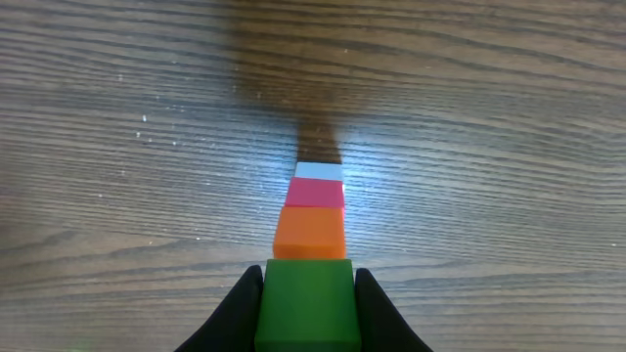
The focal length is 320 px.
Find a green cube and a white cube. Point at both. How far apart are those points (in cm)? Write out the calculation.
Green cube: at (308, 297), depth ≈ 8.0 cm
White cube: at (320, 173), depth ≈ 16.7 cm
Offset in the image plane ≈ 3.3 cm
Depth offset = 16.7 - 8.0 = 8.7 cm
Straight-line distance = √(offset in the image plane² + depth offset²) = √(3.3² + 8.7²) = 9.3 cm
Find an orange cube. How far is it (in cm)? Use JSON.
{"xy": [310, 235], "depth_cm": 11.5}
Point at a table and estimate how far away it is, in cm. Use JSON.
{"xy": [509, 117], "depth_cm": 16.7}
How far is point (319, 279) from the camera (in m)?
0.09
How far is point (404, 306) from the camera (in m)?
0.22
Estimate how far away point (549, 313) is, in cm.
22.2
